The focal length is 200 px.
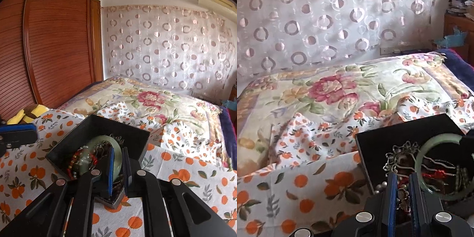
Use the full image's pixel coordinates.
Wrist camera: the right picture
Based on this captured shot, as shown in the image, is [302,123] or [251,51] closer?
[302,123]

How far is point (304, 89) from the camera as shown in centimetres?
111.2

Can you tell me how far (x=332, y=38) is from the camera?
6.168 ft

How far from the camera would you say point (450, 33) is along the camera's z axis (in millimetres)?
1845

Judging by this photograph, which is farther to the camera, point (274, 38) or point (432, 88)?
point (274, 38)

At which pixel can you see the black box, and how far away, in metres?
[371,148], 0.255 metres

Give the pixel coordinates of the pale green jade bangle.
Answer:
(447, 164)

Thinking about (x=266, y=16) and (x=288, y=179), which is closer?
(x=288, y=179)

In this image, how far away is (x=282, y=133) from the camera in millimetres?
731

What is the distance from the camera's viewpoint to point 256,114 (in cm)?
91.0

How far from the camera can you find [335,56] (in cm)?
199.2

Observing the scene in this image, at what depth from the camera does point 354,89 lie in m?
1.029

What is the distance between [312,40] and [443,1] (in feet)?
4.751

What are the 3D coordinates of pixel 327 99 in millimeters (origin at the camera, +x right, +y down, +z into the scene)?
(-140, -94, 991)

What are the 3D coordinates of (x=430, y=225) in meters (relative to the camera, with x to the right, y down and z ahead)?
(0.030, 0.045, 0.071)

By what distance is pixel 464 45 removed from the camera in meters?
1.603

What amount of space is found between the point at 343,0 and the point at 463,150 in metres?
1.913

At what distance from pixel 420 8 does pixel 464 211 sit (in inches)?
82.87

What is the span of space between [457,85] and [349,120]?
0.626 m
